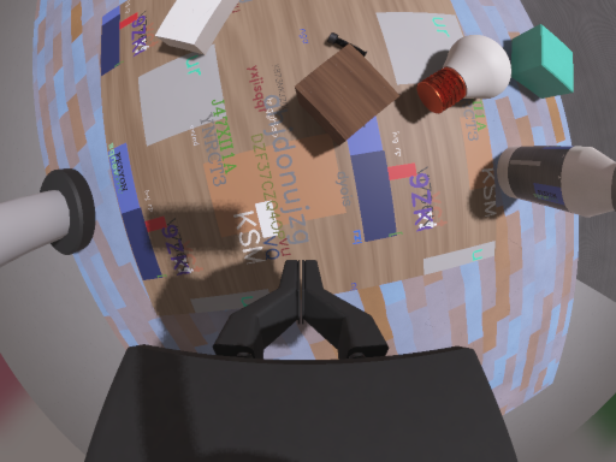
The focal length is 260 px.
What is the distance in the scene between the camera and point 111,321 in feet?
0.759

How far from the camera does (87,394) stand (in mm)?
1243

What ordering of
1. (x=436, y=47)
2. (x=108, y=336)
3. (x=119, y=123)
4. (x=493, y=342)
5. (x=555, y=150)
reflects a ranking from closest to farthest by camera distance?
(x=555, y=150), (x=436, y=47), (x=119, y=123), (x=493, y=342), (x=108, y=336)

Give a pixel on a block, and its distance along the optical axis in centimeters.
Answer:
(195, 23), 13.7 centimeters

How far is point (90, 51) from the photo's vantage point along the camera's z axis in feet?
0.516

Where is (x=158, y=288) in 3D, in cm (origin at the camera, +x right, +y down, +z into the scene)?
(-14.1, 5.4, 21.5)

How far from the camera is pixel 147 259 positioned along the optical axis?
208 mm

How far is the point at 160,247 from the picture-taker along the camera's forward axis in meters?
0.204

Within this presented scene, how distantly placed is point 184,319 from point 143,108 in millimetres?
195

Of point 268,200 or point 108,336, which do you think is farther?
point 108,336

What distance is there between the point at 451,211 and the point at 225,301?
0.205 metres

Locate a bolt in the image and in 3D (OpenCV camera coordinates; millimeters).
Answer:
[343, 42], at (26, -136, 155)

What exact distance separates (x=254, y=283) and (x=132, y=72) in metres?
0.218

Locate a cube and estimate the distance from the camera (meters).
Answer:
(344, 94), 0.133 meters

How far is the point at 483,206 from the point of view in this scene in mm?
188

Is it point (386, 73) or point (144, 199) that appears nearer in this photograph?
point (386, 73)

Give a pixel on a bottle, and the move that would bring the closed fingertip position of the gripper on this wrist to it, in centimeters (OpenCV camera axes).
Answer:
[560,177], offset (16.4, -5.7, -1.7)

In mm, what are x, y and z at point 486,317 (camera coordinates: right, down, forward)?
(184, 88, 216)

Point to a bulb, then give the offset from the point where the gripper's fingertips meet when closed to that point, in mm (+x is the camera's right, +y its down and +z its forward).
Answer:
(467, 73), offset (107, -125, 1)

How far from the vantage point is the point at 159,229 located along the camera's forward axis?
0.657 ft

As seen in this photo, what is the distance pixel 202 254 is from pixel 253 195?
6.6cm

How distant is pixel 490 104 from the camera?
0.548 ft
